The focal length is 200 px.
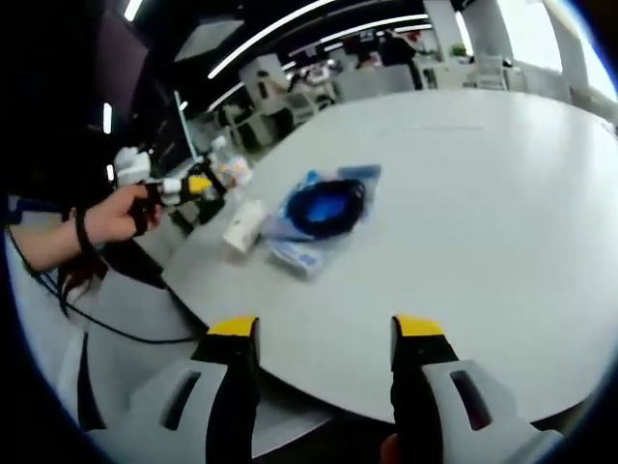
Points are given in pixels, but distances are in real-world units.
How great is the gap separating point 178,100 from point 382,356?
0.75 m

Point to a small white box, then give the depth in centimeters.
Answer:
(245, 224), 31.1 centimeters

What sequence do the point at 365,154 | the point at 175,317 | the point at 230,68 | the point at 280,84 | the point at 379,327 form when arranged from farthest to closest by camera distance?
the point at 230,68
the point at 280,84
the point at 365,154
the point at 175,317
the point at 379,327

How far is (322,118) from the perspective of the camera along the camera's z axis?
898mm

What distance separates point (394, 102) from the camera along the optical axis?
2.348 ft

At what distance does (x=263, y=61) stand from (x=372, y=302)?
4679 mm

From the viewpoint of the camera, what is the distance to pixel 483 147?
0.30 meters

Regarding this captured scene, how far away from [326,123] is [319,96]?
266.8 centimetres

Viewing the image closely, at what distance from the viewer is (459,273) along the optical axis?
0.17 meters

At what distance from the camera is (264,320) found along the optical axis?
226mm

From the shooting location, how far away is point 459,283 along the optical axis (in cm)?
16.6

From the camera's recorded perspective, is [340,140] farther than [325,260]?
Yes

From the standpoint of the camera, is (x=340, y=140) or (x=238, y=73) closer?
(x=340, y=140)

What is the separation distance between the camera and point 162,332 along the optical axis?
0.806 feet

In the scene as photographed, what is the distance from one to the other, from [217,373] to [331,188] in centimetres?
29.9

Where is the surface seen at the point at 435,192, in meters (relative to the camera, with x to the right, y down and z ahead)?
(0.173, -0.050, 0.268)

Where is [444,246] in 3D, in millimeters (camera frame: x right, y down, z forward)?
(144, 23, 203)

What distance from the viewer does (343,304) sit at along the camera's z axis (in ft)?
0.68
